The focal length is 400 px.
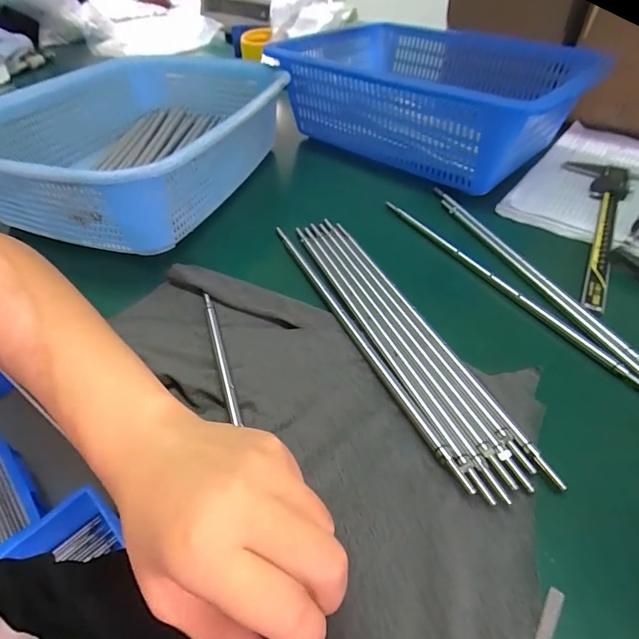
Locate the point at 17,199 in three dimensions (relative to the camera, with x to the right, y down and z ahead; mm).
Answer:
(-248, -98, 325)

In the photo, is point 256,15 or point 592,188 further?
point 256,15

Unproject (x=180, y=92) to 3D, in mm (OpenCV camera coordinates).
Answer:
(-175, -286, 500)

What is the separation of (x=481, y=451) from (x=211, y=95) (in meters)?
0.512

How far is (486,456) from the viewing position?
219mm

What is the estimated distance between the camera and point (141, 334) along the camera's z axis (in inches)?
11.37

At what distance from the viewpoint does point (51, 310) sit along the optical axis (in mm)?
220

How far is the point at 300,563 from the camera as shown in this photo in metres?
0.145

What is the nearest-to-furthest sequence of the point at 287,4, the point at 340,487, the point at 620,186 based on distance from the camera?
the point at 340,487, the point at 620,186, the point at 287,4

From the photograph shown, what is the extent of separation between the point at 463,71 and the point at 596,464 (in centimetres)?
49.9

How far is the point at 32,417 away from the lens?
38.64 inches

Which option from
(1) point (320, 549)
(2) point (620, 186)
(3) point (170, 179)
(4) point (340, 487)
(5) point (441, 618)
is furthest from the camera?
(2) point (620, 186)

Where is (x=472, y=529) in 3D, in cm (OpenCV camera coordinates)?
(7.6, 10.5, 19.8)

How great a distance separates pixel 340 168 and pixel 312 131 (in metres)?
0.090

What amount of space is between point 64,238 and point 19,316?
0.564 ft

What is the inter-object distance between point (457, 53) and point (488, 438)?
0.516m

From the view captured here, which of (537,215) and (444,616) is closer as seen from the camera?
(444,616)

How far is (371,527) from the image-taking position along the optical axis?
19.8 cm

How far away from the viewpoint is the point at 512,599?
180mm

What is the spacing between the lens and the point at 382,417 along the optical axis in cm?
24.2

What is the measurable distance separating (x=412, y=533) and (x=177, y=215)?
29.9cm

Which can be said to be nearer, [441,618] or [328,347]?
[441,618]

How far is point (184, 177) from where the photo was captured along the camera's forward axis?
322mm
